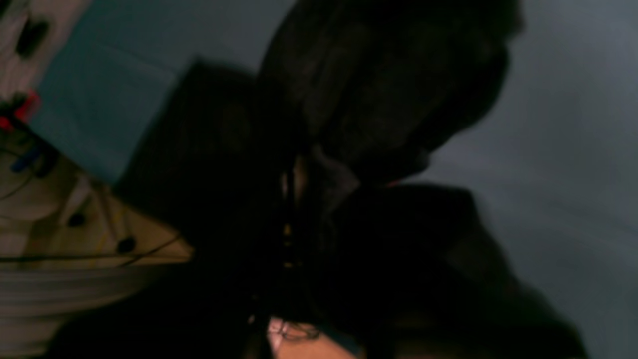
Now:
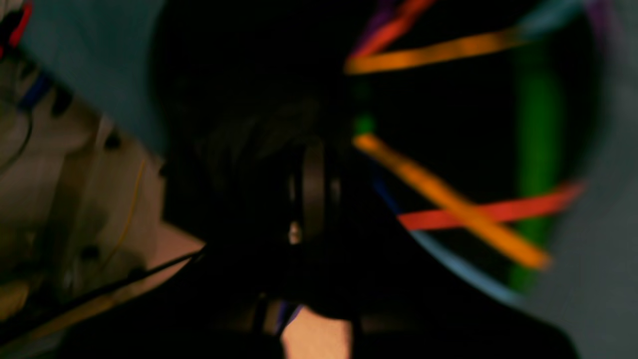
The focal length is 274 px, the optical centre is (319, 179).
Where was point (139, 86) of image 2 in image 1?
[103, 147]
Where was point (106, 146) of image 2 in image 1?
[70, 223]
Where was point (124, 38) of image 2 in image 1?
[99, 121]
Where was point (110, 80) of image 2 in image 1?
[85, 145]
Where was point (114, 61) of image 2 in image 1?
[90, 134]
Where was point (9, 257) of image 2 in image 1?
out of view
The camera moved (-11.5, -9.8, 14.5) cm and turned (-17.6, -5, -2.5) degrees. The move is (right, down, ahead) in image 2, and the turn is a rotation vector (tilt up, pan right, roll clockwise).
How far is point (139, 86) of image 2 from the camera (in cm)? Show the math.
In image 1: (103, 147)
Lens distortion: small
Without the rotation = (103, 147) rotated by (17.6, 5, 2.5) degrees = (126, 51)
Parallax in y = 51 - 86 = -35 px
Pixels from centre = 51 - 179 = -128 px
Depth = (focal length * move down - pixels from centre * move ahead) / parallax = (274 * (-9.8) - (-128) * 14.5) / (-35) = (-2685.2 - (-1856)) / (-35) = -829.2 / (-35) = 23.7 cm
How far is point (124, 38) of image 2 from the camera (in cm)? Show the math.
In image 1: (99, 121)
Lens distortion: small
Without the rotation = (99, 121) rotated by (17.6, 5, 2.5) degrees = (117, 21)
Parallax in y = 21 - 38 = -17 px
Pixels from centre = 21 - 179 = -158 px
Depth = (focal length * move down - pixels from centre * move ahead) / parallax = (274 * (-9.8) - (-158) * 14.5) / (-17) = (-2685.2 - (-2291)) / (-17) = -394.2 / (-17) = 23.2 cm
